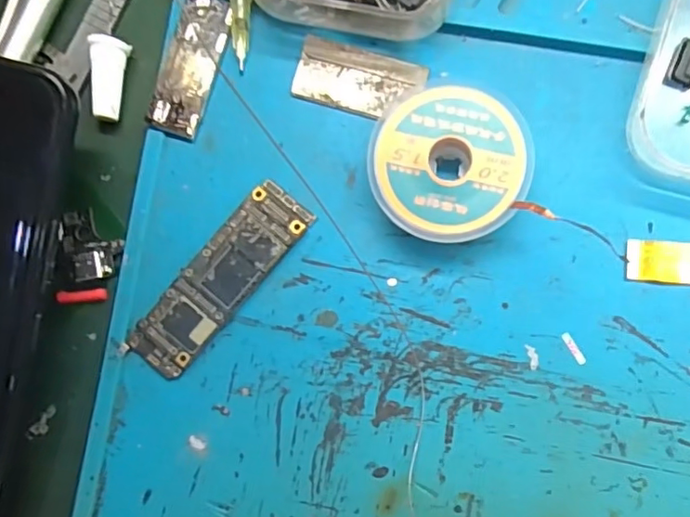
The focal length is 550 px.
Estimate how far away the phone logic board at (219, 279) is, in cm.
16.3
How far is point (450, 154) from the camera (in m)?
0.154
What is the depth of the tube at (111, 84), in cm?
16.5
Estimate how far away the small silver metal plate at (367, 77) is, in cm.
16.6
